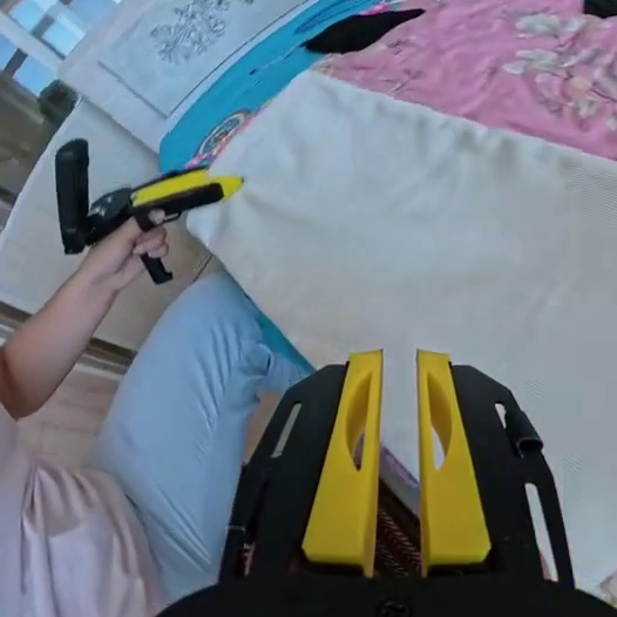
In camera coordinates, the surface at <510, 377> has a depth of 8.1 in.
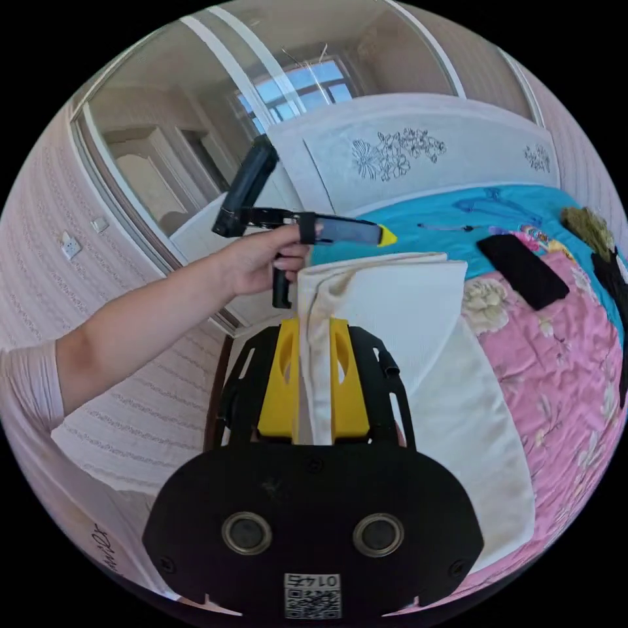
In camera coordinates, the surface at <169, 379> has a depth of 34.0 in.
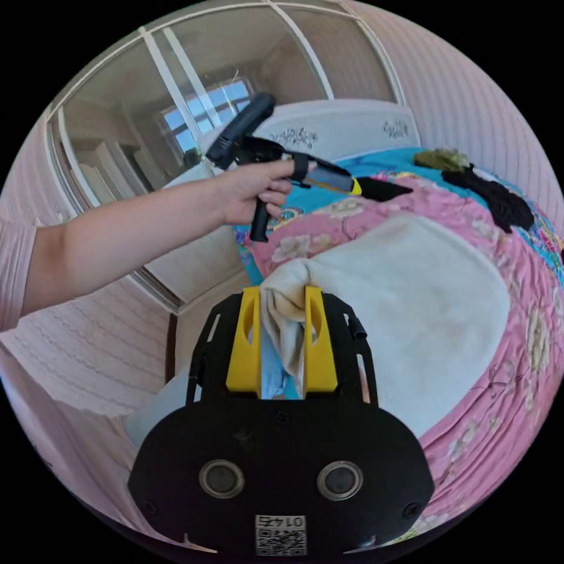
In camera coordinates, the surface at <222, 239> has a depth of 47.2 in.
